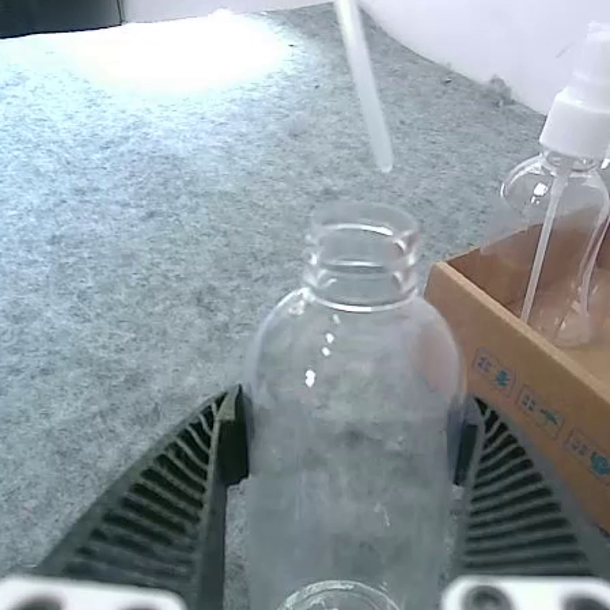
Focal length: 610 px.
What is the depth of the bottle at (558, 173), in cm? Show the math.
Real size ≈ 3.2 cm
Edges: (524, 161), (606, 190)
Size in the image = sqrt((606 - 524)^2 + (190 - 161)^2) = 87 px
Distance from the camera = focal length * real size / size in the image = 610 * 3.2 / 87 = 22.4 cm
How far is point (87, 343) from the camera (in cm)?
27.6
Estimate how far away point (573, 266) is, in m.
0.265
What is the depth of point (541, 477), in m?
0.098
